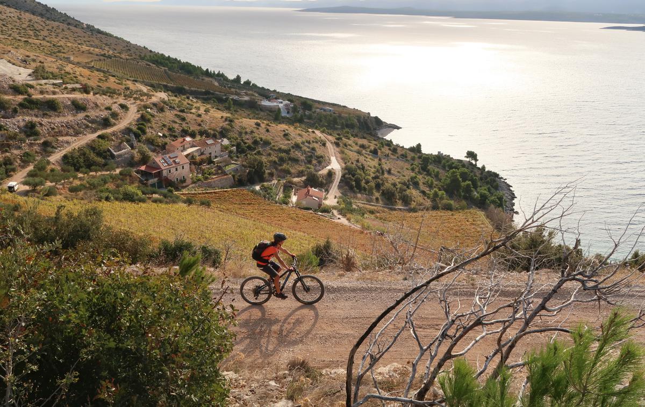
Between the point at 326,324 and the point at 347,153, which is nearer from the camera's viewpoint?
the point at 326,324

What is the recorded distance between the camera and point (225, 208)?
27266mm

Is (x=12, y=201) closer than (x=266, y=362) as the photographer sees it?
No

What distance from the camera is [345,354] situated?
21.9 ft

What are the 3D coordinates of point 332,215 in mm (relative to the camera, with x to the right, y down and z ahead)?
(694, 765, 29750)

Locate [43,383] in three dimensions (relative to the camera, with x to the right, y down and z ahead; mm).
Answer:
(-2318, 1495, 3738)

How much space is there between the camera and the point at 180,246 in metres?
10.6

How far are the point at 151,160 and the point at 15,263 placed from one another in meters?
29.4

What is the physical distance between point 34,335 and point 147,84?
61409 mm

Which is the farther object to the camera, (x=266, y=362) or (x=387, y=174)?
(x=387, y=174)

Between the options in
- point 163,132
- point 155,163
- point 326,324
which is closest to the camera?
point 326,324

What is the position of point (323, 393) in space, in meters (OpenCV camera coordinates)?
(0.02, 2.27, 5.38)

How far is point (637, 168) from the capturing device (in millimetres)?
40156

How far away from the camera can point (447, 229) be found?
2808 centimetres

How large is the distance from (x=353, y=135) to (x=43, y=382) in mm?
59825

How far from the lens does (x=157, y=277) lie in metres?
4.64

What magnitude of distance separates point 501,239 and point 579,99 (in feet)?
269

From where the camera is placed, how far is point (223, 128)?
43406mm

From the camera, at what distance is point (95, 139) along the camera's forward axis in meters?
32.1

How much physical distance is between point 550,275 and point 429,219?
2122 cm

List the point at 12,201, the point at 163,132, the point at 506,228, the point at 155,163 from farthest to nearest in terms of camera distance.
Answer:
the point at 163,132
the point at 155,163
the point at 12,201
the point at 506,228

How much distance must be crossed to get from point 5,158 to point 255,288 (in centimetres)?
2607

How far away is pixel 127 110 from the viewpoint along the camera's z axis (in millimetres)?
39094
